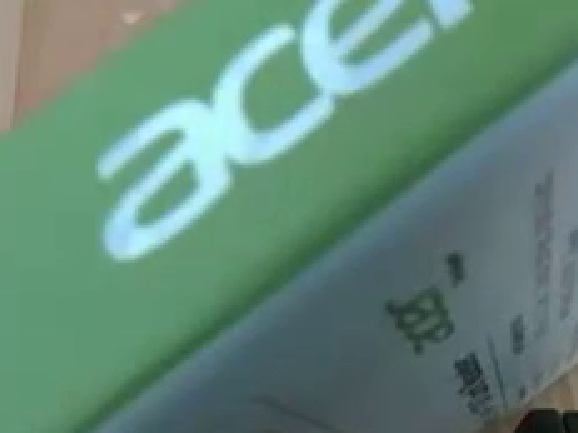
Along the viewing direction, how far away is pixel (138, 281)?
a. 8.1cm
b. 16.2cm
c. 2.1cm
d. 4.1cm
d. 4.1cm
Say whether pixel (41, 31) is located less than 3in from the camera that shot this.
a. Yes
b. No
b. No
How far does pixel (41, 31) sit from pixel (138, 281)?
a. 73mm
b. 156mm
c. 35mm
b. 156mm
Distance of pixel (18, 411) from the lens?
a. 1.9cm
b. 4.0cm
b. 4.0cm
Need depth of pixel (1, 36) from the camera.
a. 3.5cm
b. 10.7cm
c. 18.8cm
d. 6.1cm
c. 18.8cm
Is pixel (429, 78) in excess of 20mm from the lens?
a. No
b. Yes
b. Yes
